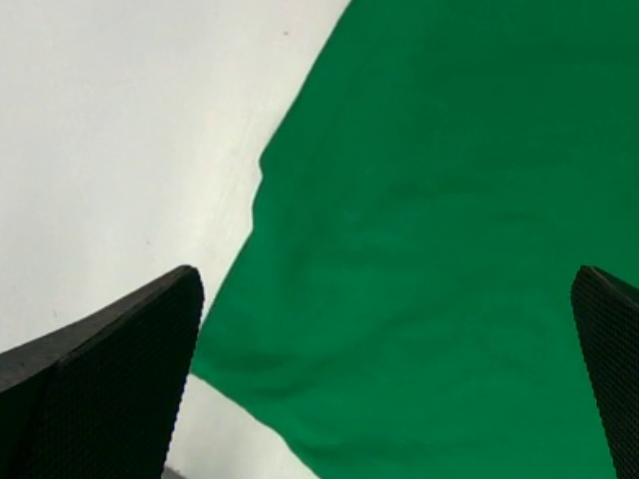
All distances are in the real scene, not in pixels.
Euclidean the spot at (497, 386)–the spot at (423, 294) - 0.064m
the spot at (497, 386) z-depth - 0.339m
the spot at (158, 452) compared to the spot at (320, 320), nearer - the spot at (158, 452)
the spot at (333, 220) distance from viewpoint - 0.365m
the spot at (158, 452) → the spot at (365, 139) length - 0.246m
